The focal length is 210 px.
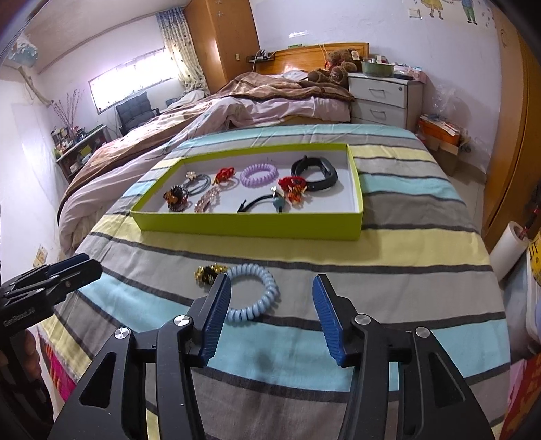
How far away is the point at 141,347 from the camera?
6.0cm

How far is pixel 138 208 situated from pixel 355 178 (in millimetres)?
282

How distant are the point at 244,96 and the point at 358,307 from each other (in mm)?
1090

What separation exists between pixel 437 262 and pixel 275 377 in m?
0.166

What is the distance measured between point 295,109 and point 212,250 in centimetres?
100.2

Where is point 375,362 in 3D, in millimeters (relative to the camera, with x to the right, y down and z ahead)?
(34, 46, 51)

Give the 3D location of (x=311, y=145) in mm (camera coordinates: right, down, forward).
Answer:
(58, -107, 284)

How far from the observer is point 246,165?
32.4 centimetres

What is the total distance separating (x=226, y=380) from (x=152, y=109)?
3.095m

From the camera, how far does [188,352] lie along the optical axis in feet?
0.199

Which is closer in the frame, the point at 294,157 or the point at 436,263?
the point at 436,263

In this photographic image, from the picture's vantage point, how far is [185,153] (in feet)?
1.492

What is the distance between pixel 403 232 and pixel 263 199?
16.2 cm

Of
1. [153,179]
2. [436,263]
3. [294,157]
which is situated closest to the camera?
[436,263]

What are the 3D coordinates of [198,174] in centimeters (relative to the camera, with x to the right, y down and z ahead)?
(-12.4, -8.0, 34.6)

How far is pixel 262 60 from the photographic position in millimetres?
1889

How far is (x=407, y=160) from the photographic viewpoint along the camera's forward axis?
275 mm

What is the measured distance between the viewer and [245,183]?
281 mm

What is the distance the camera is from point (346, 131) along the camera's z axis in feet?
1.255

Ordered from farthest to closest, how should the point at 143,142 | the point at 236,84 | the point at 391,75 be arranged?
the point at 236,84
the point at 391,75
the point at 143,142

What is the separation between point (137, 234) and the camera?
25.2 cm

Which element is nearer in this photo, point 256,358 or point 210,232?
point 256,358
